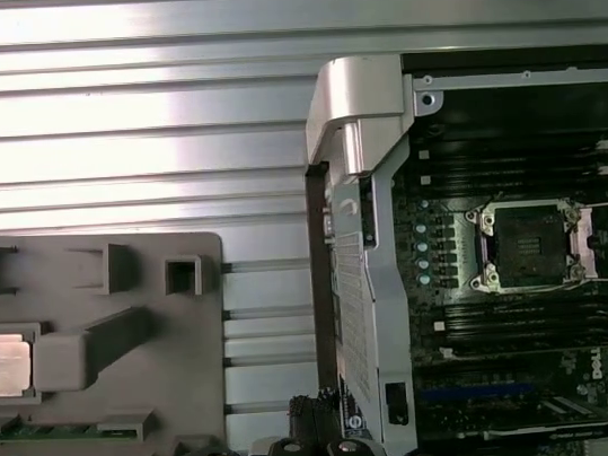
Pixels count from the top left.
Operator: By how much does the camera's distance to the surface at (225, 38) exceed its distance to the surface at (458, 430)?
Robot: Around 0.088 meters
Operator: camera to the cpu located at (3, 362) distance pls
Robot: Around 0.339 meters
Operator: Check whether the distance from the camera to the surface at (208, 80) is below 0.6 meters. Answer yes or no.
Robot: Yes
Operator: At what distance from the camera does the surface at (467, 333) appear?
Robot: Around 0.366 meters
Operator: Guess how far the surface at (512, 269) is from the lens.
Robot: Around 0.372 meters
Operator: Checking: how far is the surface at (293, 69) from my camera right now?
Robot: Around 0.389 meters
